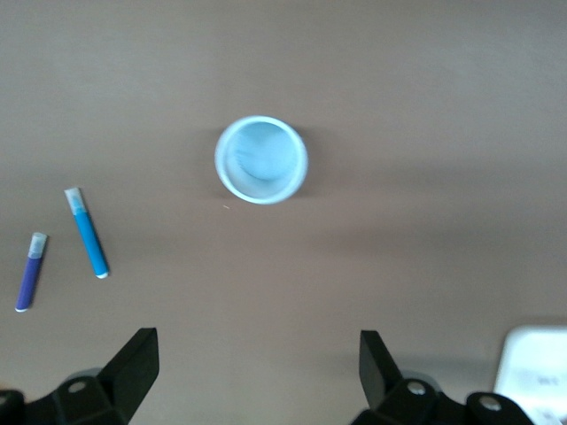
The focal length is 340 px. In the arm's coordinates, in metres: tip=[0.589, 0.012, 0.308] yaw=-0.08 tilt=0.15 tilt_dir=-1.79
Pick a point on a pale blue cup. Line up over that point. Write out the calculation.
Pale blue cup: at (260, 154)
Going straight down, the gripper lands at: (279, 197)
Error right in the picture: about -0.023 m
Error up in the picture: about 0.058 m
Picture right, in the arm's axes = (cos(yaw), sin(yaw)) = (cos(-0.08), sin(-0.08)) = (0.997, -0.080)
Picture up, in the arm's axes = (-sin(yaw), cos(yaw)) = (0.080, 0.997)
Move = error right * picture right + error up * picture up = -0.023 * (0.997, -0.080) + 0.058 * (0.080, 0.997) = (-0.018, 0.060) m
Goal = tip + move = (0.589, 0.012) + (-0.018, 0.060) = (0.571, 0.072) m
Length of the move = sqrt((-0.018)^2 + 0.060^2) = 0.063 m
Lined up before moving (within 0.02 m)? 0.063 >= 0.02, so no
